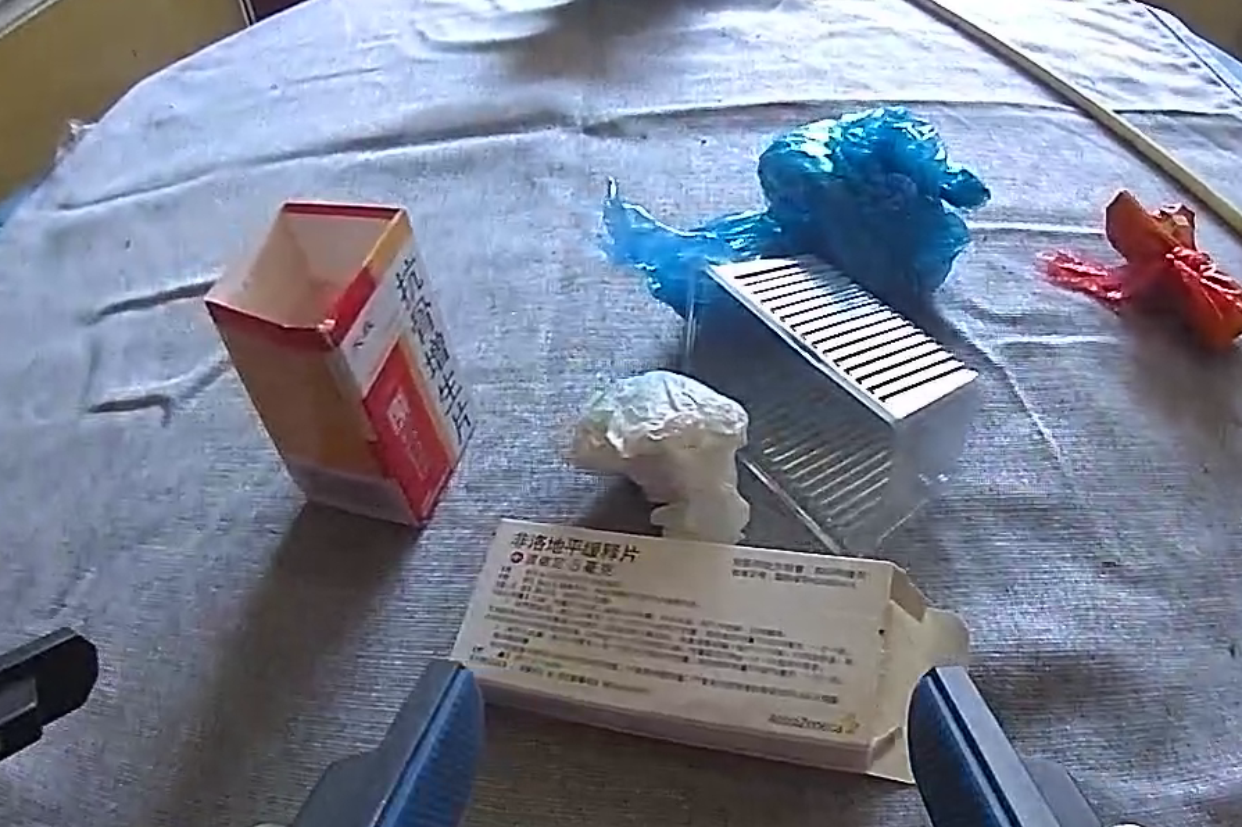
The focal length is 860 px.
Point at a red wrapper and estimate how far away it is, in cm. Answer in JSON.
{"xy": [1180, 271], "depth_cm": 26.5}
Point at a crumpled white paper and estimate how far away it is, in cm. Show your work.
Pixel: (665, 444)
Edge pixels: (588, 407), (737, 487)
Apparent size = √((737 - 588)² + (487 - 407)²) = 169 px
Actual size ≈ 4.3 cm
Distance = focal length × actual size / apparent size = 860 × 4.3 / 169 = 21.9 cm
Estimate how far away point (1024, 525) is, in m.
0.23
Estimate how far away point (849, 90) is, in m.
0.40
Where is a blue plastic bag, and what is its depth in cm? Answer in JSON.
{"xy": [852, 196], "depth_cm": 25.0}
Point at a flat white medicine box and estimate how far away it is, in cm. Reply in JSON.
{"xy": [687, 647], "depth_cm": 19.2}
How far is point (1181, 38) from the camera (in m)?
0.47
